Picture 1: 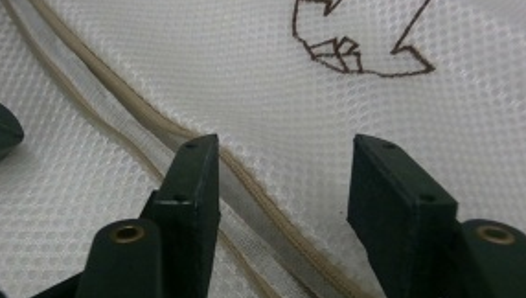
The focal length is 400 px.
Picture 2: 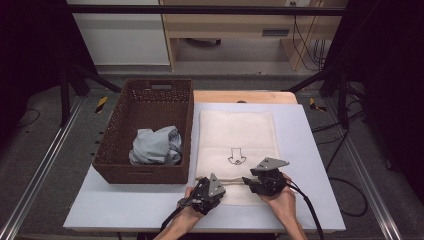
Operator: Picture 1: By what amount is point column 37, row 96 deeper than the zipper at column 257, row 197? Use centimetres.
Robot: 2.5
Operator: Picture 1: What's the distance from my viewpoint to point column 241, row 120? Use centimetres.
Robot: 13.8
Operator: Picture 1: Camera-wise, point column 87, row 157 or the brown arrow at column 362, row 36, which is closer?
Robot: point column 87, row 157
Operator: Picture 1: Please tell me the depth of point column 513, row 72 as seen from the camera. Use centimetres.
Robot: 14.4
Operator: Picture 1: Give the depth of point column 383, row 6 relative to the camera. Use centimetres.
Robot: 16.3
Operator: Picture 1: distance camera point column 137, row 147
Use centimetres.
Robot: 13.7
